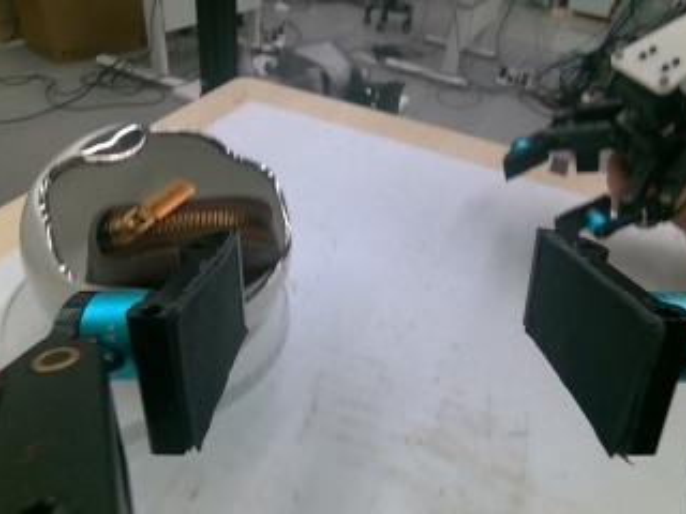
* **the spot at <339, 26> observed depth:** 10 feet.
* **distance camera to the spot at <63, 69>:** 7 feet.
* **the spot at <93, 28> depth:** 7 feet.
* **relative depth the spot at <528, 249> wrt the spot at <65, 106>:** -5 feet.
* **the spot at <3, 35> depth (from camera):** 7 feet.
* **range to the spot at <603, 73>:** 8 feet.
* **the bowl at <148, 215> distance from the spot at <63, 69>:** 8 feet.
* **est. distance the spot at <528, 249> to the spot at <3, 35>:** 9 feet.
